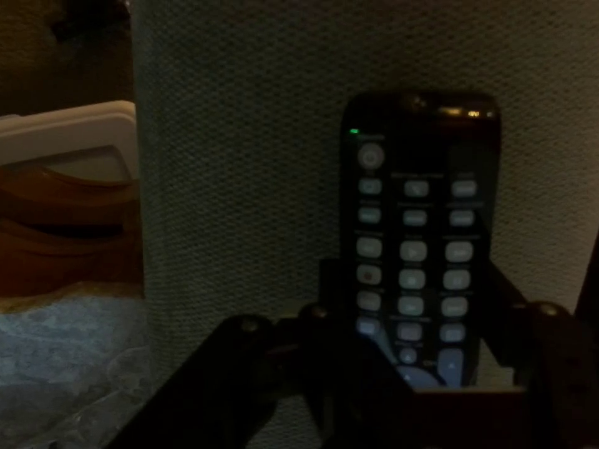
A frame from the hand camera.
The distance from the spot at <282, 223> to the black remote near <416, 233> is 62 mm.
Comparing how far the spot at <277, 78> and the black remote near <416, 233> are from the camera, the nearer is the black remote near <416, 233>.
The vector from the spot at <324, 412> to the spot at <178, 99> has a length of 136 mm.
Measured in 3D, the distance from the spot at <243, 57> to the spot at <277, 78> is 15 mm.
Of the spot at <14, 39> and the spot at <178, 99>, the one with the larger depth is the spot at <14, 39>.
The depth at the spot at <324, 412> is 107 mm.
The spot at <282, 223> appears at a camera distance of 188 mm.
